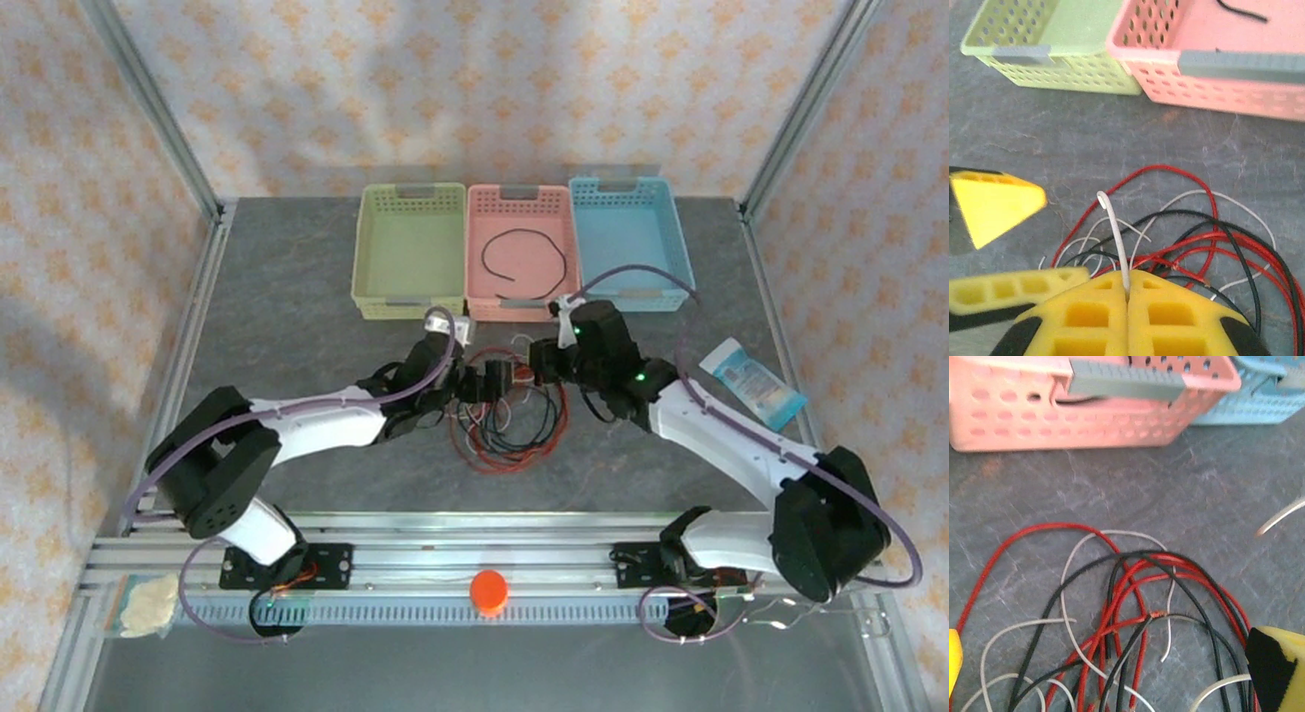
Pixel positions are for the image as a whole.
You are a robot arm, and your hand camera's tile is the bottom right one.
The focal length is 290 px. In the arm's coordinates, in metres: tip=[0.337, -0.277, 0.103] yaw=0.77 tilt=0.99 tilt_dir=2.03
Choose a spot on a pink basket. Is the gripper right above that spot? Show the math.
Pink basket: at (1079, 419)
Where the gripper would land: (1039, 659)
Offset right in the image ≈ 0.004 m
Offset up in the image ≈ 0.148 m
Image right, in the arm's axes = (cos(yaw), sin(yaw)) = (cos(0.77), sin(0.77)) = (0.718, 0.696)
Image up, in the arm's axes = (-sin(yaw), cos(yaw)) = (-0.696, 0.718)
Move = offset right × image right + offset up × image up = 0.004 × (0.718, 0.696) + 0.148 × (-0.696, 0.718) = (-0.100, 0.109) m
New position = tip + move = (0.337, -0.277) + (-0.100, 0.109) = (0.237, -0.168) m
Length of the move = √((-0.100)² + 0.109²) = 0.148 m
Lined up (within 0.02 m)? 0.148 ≥ 0.02, so no
